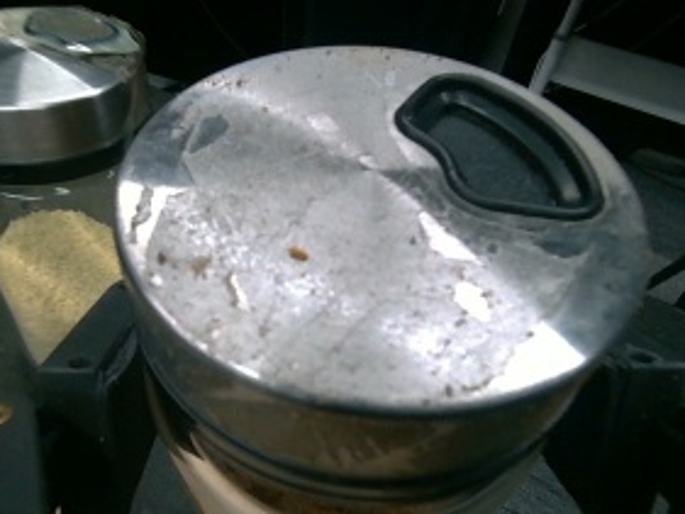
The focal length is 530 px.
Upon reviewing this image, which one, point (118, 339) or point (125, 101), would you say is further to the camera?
point (125, 101)

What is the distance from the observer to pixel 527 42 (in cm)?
199.7

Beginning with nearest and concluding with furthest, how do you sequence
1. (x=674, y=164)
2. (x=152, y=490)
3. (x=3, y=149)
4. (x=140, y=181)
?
(x=140, y=181)
(x=3, y=149)
(x=152, y=490)
(x=674, y=164)

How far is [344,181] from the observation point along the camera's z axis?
0.221 feet

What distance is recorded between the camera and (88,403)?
66 mm

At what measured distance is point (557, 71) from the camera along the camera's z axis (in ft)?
5.993

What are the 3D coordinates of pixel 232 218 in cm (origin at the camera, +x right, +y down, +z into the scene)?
(-1.3, -0.5, 6.2)

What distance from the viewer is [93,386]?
66 mm

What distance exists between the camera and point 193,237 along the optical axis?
5.9 cm

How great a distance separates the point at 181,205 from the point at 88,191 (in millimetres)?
85

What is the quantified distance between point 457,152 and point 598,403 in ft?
0.134

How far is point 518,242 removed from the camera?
6.5 centimetres

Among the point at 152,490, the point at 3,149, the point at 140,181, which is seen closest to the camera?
the point at 140,181

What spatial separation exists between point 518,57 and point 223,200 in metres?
2.209

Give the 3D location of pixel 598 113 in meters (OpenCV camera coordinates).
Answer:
(0.918, -0.521, 2.033)

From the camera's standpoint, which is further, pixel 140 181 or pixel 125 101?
pixel 125 101

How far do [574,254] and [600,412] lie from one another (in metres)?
0.027

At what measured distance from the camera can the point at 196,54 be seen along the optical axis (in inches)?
58.20

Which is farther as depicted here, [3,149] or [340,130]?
[3,149]

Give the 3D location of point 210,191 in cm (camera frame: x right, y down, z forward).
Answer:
(-1.6, -0.8, 6.3)

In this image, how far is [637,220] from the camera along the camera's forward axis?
69 millimetres

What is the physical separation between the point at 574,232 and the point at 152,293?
5.0 centimetres

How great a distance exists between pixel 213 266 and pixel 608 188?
0.167ft
